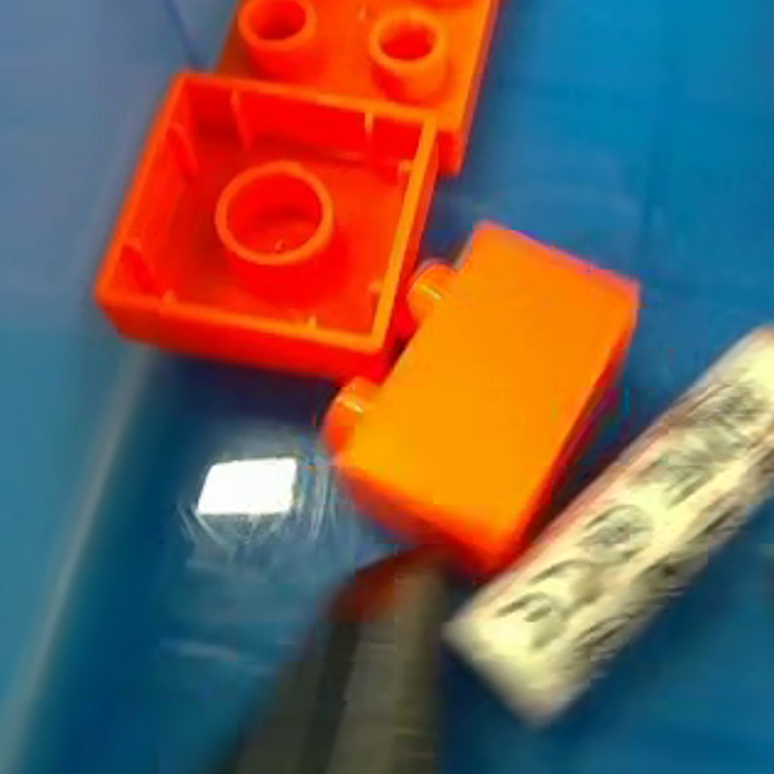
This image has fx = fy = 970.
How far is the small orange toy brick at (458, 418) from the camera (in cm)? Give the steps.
Physical size ≈ 3.5 cm
Opposite edges: (396, 530), (553, 250)
Size in the image = √((553 - 396)² + (530 - 250)²) = 321 px
Depth = focal length · physical size / size in the image = 970 · 3.5 / 321 = 10.6 cm
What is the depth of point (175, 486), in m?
0.115
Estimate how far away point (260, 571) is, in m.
0.112
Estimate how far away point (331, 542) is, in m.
0.113
